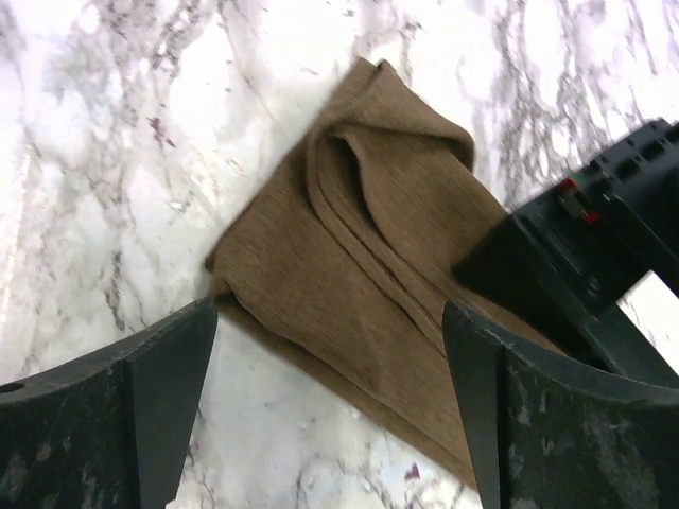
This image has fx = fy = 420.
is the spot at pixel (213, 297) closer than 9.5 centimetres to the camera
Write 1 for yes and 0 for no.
0
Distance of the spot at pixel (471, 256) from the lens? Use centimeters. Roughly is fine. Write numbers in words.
Twenty-one centimetres
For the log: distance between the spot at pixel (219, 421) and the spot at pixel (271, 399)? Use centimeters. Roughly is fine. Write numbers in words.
Two centimetres
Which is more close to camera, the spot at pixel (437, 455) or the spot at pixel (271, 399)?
The spot at pixel (271, 399)
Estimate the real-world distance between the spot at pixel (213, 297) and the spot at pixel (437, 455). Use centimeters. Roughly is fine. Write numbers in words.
Fourteen centimetres
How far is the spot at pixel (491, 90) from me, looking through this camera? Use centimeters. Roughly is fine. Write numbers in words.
Twenty-nine centimetres
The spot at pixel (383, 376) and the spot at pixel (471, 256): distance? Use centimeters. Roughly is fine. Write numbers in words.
Seven centimetres
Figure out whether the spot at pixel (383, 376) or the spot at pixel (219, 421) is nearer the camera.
The spot at pixel (219, 421)
